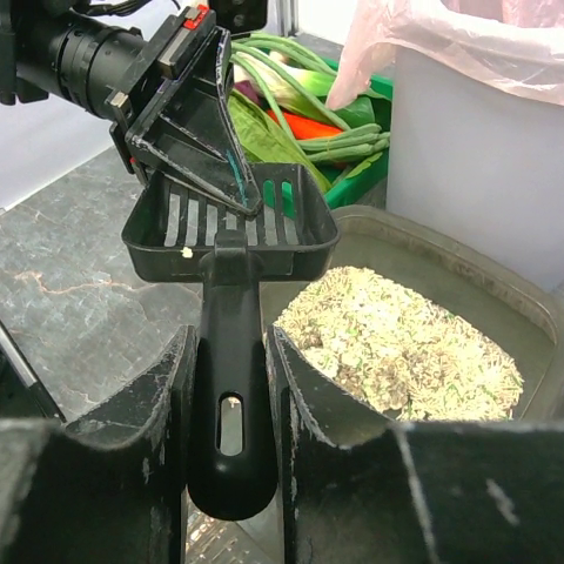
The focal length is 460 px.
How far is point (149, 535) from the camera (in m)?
0.067
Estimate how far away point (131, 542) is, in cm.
6.4
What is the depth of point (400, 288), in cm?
45.7
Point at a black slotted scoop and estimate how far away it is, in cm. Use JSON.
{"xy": [181, 235], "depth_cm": 25.2}
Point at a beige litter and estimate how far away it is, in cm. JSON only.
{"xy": [405, 355], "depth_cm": 42.1}
